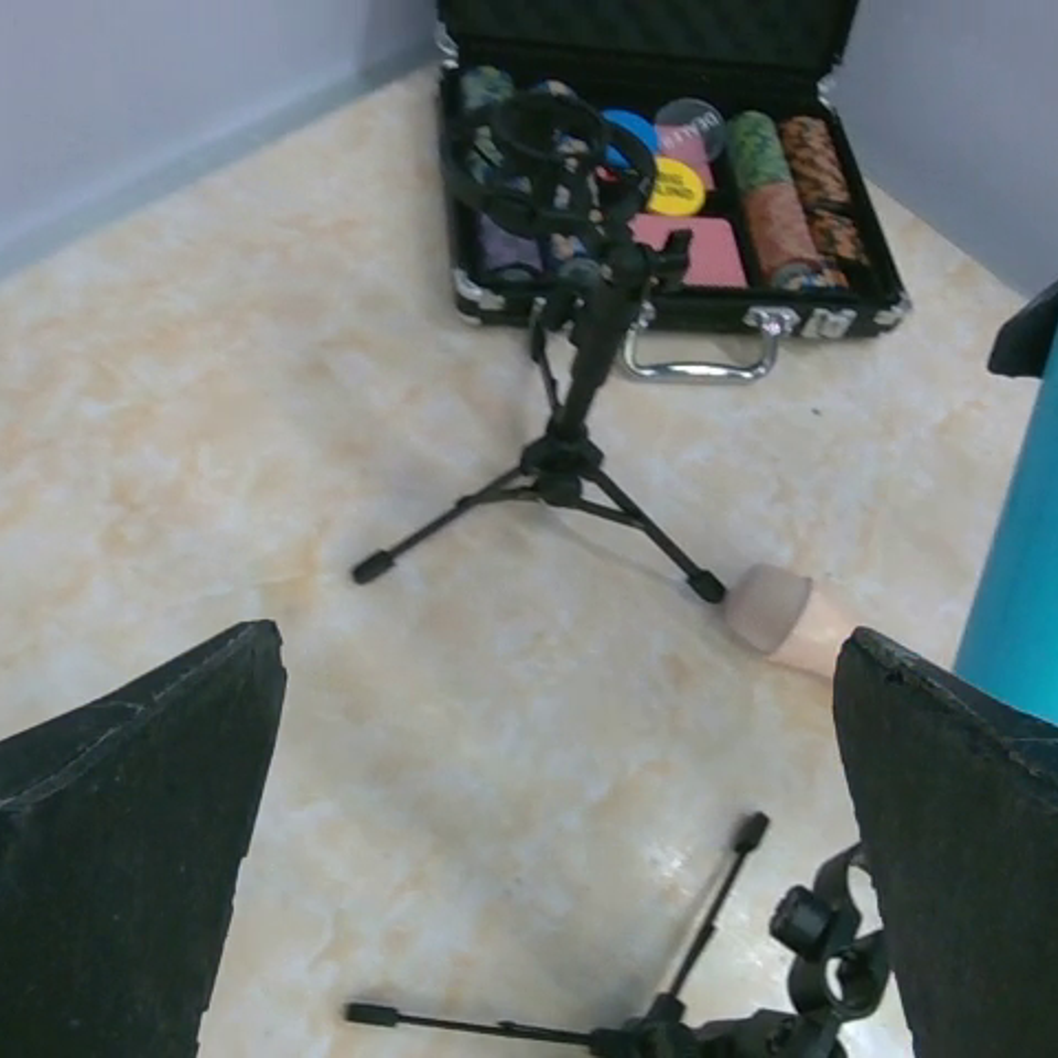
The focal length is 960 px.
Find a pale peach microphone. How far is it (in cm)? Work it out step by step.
Position in the image: (790, 622)
Edges: (769, 659), (808, 578)
Size in pixels = sqrt((808 - 769)^2 + (659 - 578)^2) = 90 px
True size ≈ 4.7 cm
Distance = focal length * true size / size in pixels = 960 * 4.7 / 90 = 50.1 cm
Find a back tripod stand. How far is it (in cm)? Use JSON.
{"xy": [536, 142], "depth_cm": 40.6}
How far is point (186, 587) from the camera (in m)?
0.479
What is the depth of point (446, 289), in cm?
60.2
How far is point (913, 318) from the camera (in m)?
0.674
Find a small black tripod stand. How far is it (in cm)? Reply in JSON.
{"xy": [840, 970], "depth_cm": 26.8}
